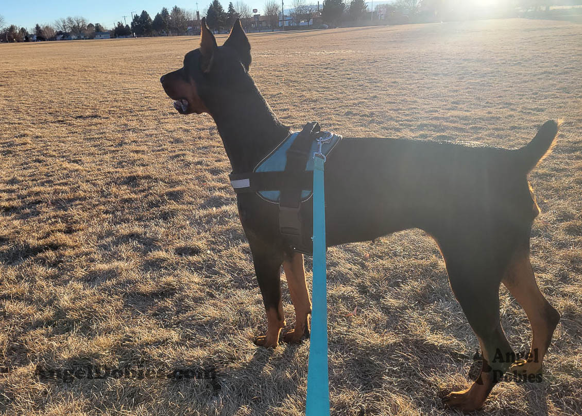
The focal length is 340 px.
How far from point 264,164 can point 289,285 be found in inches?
42.3

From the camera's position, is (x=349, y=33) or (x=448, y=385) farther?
(x=349, y=33)

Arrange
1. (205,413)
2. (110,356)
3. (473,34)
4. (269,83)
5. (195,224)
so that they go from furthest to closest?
(473,34) > (269,83) > (195,224) > (110,356) > (205,413)

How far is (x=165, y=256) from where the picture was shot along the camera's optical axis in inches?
153

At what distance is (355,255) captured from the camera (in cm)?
380

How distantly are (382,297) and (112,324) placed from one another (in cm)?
244

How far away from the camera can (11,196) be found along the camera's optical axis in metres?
5.50

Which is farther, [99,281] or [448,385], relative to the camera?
[99,281]

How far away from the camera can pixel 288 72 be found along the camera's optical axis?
1838 centimetres

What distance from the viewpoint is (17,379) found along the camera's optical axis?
8.04 ft

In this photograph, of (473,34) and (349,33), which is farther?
(349,33)

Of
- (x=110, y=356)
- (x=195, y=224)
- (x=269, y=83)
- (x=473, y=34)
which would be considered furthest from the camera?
(x=473, y=34)

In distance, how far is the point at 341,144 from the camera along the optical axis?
2.28m

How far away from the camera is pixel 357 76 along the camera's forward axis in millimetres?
16156

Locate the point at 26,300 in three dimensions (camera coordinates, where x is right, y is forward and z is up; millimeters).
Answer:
(-2566, 3273, -895)

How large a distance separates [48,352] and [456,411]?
303 cm

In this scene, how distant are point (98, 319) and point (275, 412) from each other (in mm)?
1843

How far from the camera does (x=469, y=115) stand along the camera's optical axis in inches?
347

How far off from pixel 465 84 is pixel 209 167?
11.2 metres

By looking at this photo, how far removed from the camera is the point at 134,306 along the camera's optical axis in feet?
10.5

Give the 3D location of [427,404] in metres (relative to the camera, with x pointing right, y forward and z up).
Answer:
(0.90, 2.23, -1.30)

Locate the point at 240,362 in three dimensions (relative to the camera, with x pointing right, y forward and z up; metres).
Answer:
(-0.39, 2.60, -1.19)

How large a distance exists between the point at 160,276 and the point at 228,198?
1.93 metres
